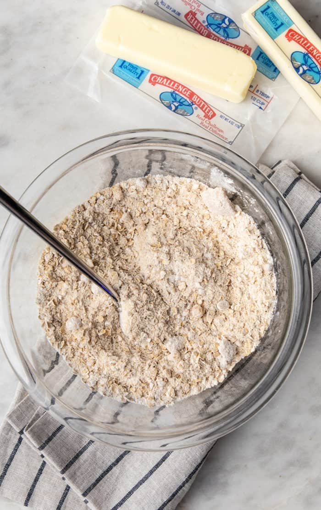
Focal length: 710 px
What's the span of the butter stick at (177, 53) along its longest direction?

4.7 inches

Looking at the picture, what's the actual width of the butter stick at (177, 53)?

1.5 inches

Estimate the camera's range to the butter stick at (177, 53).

21.1 inches

